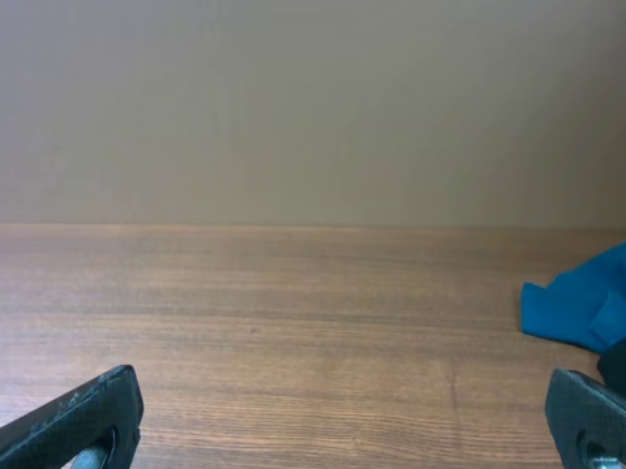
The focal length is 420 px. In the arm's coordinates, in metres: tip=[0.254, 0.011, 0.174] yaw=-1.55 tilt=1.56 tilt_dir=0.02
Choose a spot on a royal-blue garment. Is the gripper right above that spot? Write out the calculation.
Royal-blue garment: pixel (582, 312)
Going straight down, the gripper lands: below the image
Error right in the image ≈ 0.226 m
Error up in the image ≈ 0.278 m
Image right, in the arm's axes = (cos(yaw), sin(yaw)) = (cos(-1.55), sin(-1.55)) = (0.021, -1.000)
Image up, in the arm's axes = (-sin(yaw), cos(yaw)) = (1.000, 0.021)
Move = error right * image right + error up * image up = 0.226 * (0.021, -1.000) + 0.278 * (1.000, 0.021) = (0.283, -0.220) m
New position = tip + move = (0.254, 0.011) + (0.283, -0.220) = (0.537, -0.209) m
Length of the move = sqrt(0.283^2 + (-0.220)^2) = 0.358 m
Lined up (within 0.02 m)? 0.358 >= 0.02, so no
